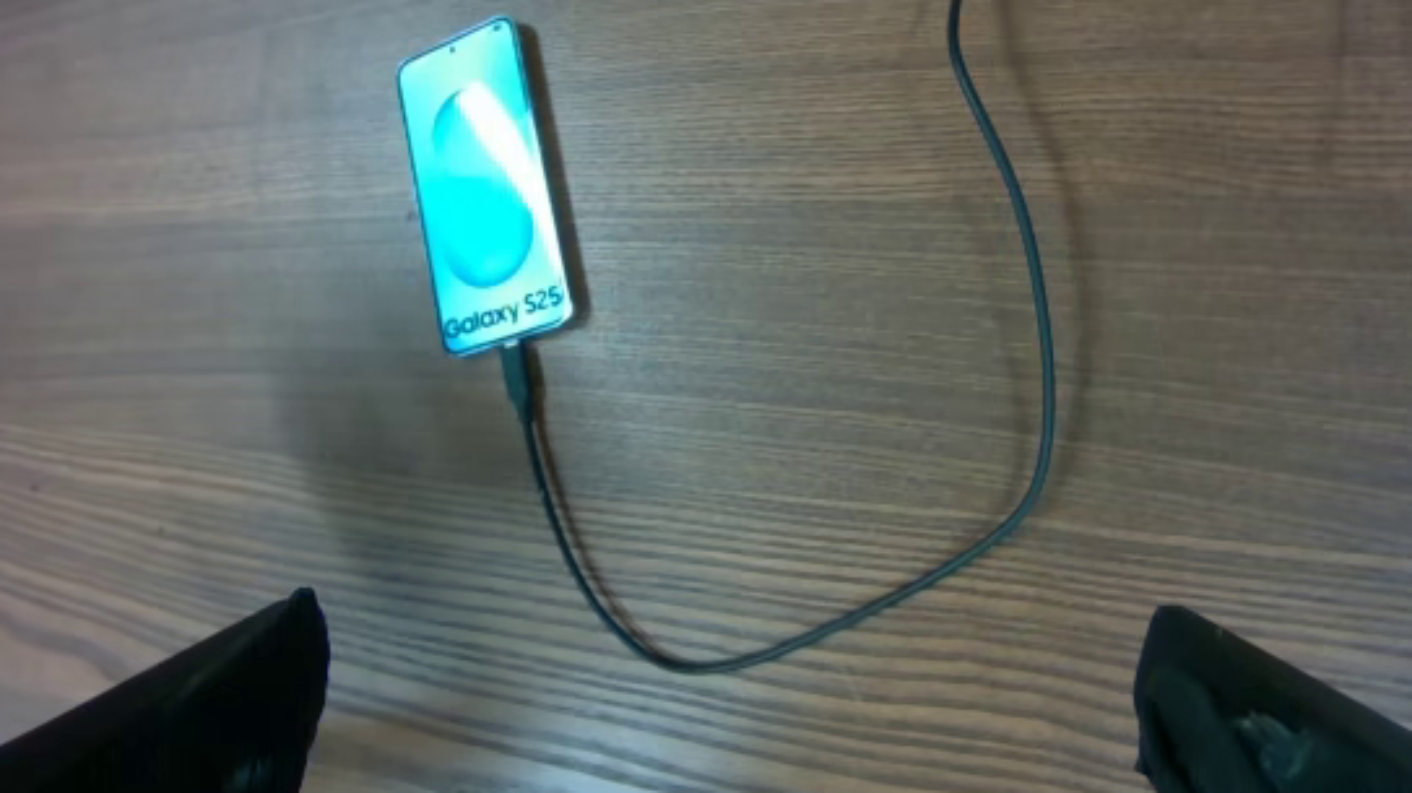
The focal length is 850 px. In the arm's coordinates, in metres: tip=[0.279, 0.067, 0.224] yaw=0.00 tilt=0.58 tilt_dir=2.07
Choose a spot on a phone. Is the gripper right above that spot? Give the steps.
Phone: at (466, 100)
Spot straight below the gripper: (922, 471)
Gap right in the image ≈ -0.202 m
Gap up in the image ≈ 0.162 m
Image right, in the arm's axes = (cos(yaw), sin(yaw)) = (cos(0.00), sin(0.00)) = (1.000, 0.000)
Image up, in the arm's axes = (-sin(yaw), cos(yaw)) = (0.000, 1.000)
Move = gap right · image right + gap up · image up = -0.202 · (1.000, 0.000) + 0.162 · (0.000, 1.000) = (-0.202, 0.162) m
New position = tip + move = (0.279, 0.067) + (-0.202, 0.162) = (0.077, 0.229) m
Distance to move = √((-0.202)² + 0.162²) = 0.259 m
Lined up (within 0.02 m)? 0.259 ≥ 0.02, so no
